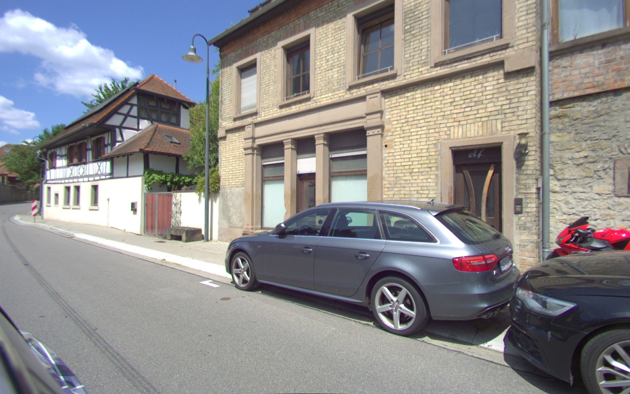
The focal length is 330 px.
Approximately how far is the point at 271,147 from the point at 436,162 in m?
5.39

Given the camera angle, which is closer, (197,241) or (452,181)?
(452,181)

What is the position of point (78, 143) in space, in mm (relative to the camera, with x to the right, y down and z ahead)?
(-14770, -3218, 20885)

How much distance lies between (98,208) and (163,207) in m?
6.67

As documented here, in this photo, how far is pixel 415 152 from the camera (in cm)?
690

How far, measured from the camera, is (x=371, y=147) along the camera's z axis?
750 centimetres

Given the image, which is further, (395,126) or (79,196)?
(79,196)

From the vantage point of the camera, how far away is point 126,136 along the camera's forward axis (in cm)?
1833

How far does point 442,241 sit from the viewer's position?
3357 millimetres

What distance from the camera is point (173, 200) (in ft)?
44.5

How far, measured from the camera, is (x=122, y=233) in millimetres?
15800

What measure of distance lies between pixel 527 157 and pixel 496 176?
0.64 m

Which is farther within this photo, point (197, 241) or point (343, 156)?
point (197, 241)

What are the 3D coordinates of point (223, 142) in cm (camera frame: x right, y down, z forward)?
(-306, -183, 1163)

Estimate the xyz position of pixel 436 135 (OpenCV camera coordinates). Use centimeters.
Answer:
(255, -118, 660)

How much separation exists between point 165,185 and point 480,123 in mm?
14203

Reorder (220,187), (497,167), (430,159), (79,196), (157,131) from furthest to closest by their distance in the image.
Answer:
(79,196) > (157,131) > (220,187) > (430,159) > (497,167)

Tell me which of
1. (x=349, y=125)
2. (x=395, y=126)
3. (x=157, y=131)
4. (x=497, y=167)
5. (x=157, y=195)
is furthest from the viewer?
(x=157, y=131)

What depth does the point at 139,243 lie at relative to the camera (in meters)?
11.7

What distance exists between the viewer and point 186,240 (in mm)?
11643

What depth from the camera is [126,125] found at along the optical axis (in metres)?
18.4

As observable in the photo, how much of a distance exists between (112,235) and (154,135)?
19.3 ft

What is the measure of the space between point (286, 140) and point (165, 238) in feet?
22.4
